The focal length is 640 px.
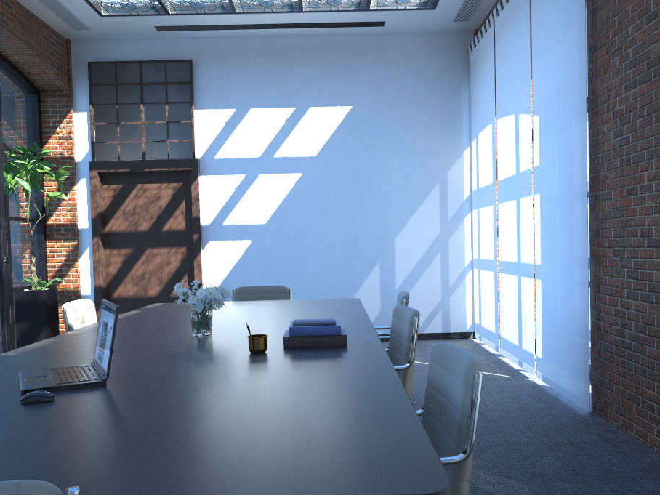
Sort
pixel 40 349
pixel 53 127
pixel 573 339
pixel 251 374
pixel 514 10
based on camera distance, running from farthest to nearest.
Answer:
1. pixel 53 127
2. pixel 514 10
3. pixel 573 339
4. pixel 40 349
5. pixel 251 374

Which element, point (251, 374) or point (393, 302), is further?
point (393, 302)

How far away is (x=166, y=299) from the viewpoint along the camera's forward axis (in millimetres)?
8503

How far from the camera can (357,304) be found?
199 inches

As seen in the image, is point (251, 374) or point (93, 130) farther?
point (93, 130)

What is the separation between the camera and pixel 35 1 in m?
7.11

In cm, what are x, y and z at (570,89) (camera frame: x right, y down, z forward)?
(181, -119, 485)

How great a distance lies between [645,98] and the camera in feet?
12.7

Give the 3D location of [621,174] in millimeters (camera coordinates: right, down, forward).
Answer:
(1905, -475, 4201)

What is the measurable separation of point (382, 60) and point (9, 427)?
24.4ft

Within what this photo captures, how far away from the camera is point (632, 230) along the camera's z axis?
13.3 feet

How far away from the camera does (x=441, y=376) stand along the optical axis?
2245 millimetres

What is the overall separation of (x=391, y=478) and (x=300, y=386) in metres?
0.91

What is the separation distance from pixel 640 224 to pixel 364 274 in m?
4.74

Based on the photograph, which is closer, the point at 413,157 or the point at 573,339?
the point at 573,339

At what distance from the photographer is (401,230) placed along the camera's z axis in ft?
27.7

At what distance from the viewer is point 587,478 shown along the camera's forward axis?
339cm

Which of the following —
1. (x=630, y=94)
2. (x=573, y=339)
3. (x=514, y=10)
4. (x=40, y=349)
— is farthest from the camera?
(x=514, y=10)

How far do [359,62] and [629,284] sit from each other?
5289 mm

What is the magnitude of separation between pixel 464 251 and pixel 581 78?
3989 mm

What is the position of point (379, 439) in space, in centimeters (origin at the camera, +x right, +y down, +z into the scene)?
(12, 47, 155)

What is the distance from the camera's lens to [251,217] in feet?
27.7

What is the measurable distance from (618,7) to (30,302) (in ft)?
20.0
